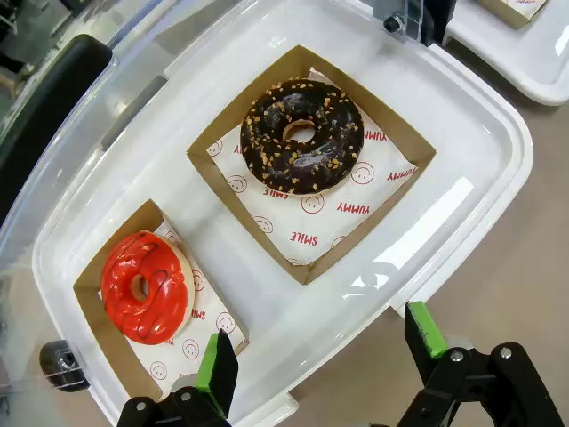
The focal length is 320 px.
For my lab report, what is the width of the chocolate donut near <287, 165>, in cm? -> Roughly 9.2 cm.
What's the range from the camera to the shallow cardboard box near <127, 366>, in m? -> That's 0.233 m.
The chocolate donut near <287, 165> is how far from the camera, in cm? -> 22.7 cm or so.
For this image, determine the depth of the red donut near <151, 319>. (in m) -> Its depth is about 0.226 m.
